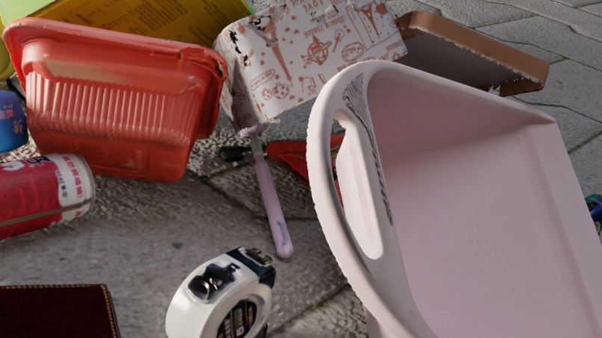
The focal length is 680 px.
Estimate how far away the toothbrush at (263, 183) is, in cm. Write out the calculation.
Edge pixels: (251, 126), (281, 258)
Actual size parallel to the image plane ≈ 12.0 cm
Size in pixels = sqrt((281 - 251)^2 + (258 - 126)^2) = 135 px
Distance = focal length * actual size / size in pixels = 680 * 12.0 / 135 = 60.4 cm
